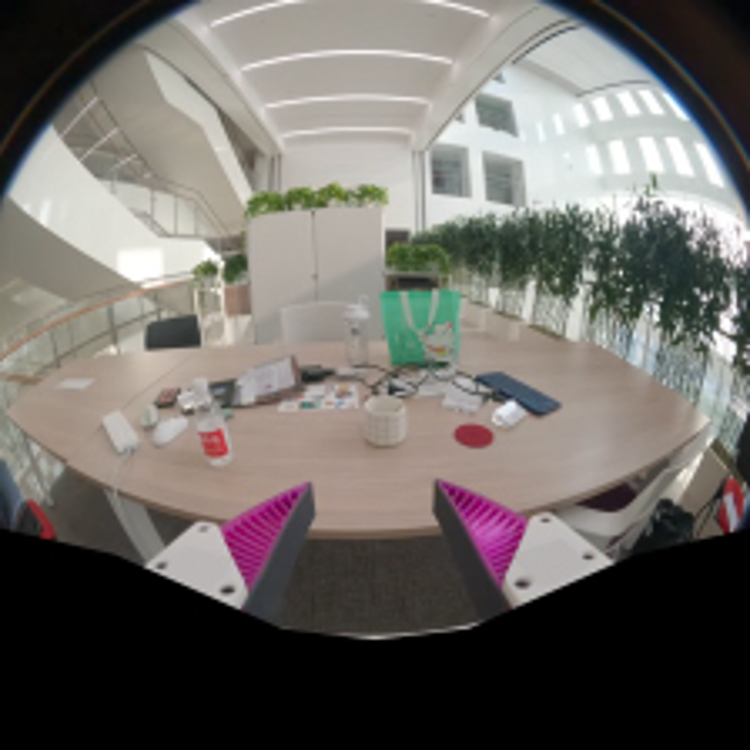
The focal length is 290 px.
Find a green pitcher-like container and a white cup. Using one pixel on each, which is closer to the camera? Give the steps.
Green pitcher-like container: pixel (416, 323), depth ≈ 91.2 cm
White cup: pixel (386, 420), depth ≈ 55.4 cm
Comparison: 55.4 < 91.2
Closer: white cup
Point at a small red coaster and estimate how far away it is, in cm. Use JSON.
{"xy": [477, 433], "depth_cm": 59.9}
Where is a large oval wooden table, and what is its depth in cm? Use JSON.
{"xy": [336, 463], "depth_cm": 52.4}
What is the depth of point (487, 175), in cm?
594.4
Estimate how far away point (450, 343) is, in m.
0.914
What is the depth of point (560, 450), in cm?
51.1
